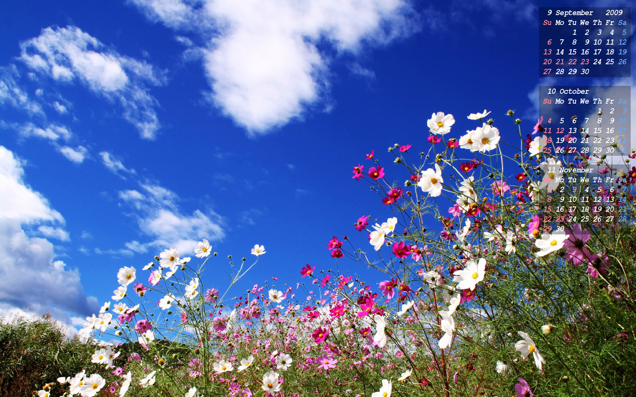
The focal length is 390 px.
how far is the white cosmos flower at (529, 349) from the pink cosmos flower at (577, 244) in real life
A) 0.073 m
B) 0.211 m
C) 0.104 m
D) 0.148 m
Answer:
B
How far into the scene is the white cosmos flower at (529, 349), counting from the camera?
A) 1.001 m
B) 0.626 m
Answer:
B
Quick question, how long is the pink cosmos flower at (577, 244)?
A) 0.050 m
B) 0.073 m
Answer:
B
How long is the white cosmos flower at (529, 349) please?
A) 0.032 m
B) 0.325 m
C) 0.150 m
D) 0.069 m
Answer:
D
